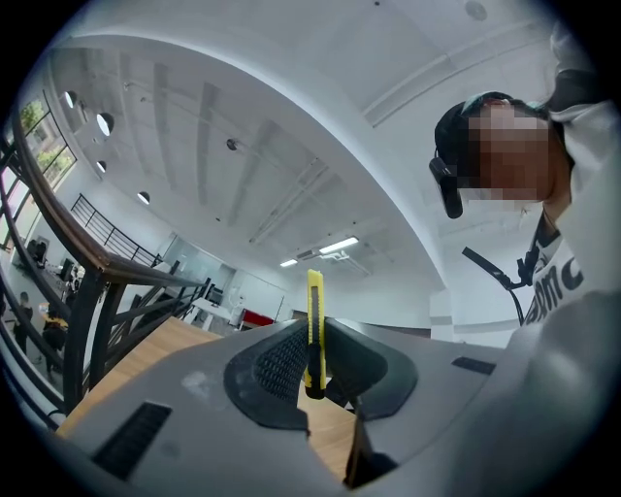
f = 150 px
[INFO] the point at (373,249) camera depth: 3.53 meters
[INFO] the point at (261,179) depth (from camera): 2.86 meters
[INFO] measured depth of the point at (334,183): 2.44 meters
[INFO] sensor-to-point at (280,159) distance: 2.36 meters
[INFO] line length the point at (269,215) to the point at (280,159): 1.60 meters
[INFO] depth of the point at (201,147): 2.39 meters
